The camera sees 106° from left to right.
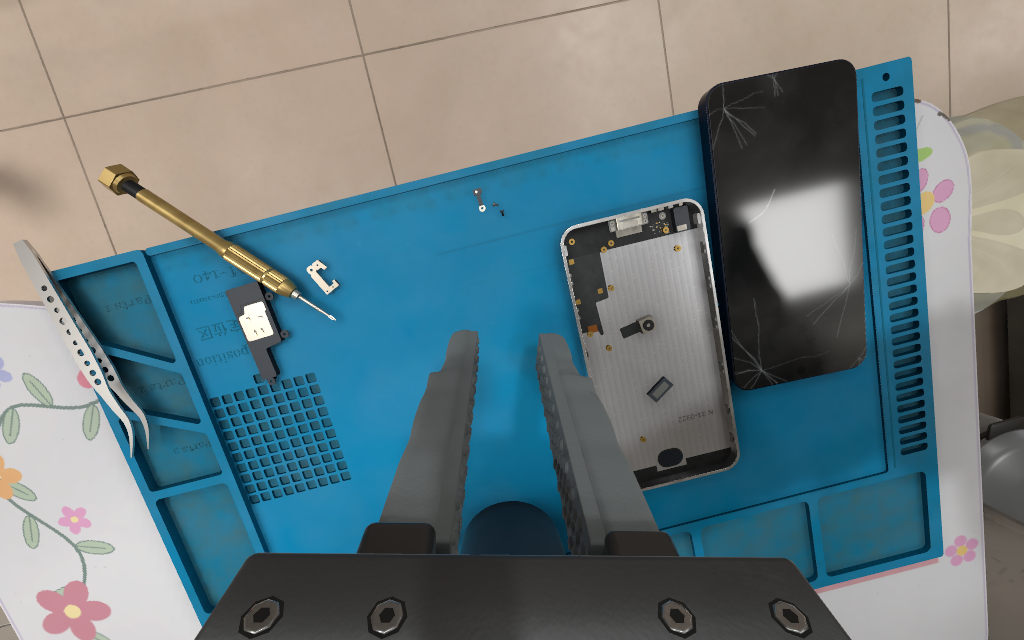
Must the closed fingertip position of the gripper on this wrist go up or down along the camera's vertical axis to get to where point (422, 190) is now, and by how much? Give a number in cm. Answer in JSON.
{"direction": "up", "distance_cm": 7.9}

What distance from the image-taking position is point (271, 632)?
0.046 meters

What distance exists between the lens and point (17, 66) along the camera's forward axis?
2.454ft

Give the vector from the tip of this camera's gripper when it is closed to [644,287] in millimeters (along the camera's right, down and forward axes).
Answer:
(74, -31, 45)

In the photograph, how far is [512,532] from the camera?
201 mm

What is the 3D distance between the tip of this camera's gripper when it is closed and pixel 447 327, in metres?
0.057

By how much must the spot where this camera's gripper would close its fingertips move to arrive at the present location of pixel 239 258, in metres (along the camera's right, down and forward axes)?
(-0.133, -0.043, 0.025)

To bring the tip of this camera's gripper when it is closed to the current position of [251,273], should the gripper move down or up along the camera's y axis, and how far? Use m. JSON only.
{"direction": "up", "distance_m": 0.036}

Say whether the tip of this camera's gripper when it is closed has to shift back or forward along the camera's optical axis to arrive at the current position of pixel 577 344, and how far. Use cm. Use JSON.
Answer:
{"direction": "forward", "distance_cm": 5.0}

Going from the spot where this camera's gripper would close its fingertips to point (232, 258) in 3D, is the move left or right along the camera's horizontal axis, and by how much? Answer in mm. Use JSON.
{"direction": "left", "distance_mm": 137}

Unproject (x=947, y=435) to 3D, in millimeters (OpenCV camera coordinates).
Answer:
(270, 71, 241)

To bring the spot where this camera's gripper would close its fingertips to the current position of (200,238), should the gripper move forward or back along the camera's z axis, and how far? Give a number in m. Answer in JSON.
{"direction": "forward", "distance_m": 0.024}

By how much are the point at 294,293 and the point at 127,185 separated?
9.0 cm

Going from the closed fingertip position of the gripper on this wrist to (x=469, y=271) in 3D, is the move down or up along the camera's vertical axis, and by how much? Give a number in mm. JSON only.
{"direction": "up", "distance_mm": 39}

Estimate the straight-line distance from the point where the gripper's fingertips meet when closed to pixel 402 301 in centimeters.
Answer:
7.4

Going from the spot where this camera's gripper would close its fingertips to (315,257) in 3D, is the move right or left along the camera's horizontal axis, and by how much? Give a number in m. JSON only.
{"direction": "left", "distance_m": 0.101}

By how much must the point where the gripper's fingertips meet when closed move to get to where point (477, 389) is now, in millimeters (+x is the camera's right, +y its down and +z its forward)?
(-18, 26, 51)

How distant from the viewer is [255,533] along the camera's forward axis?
223 millimetres
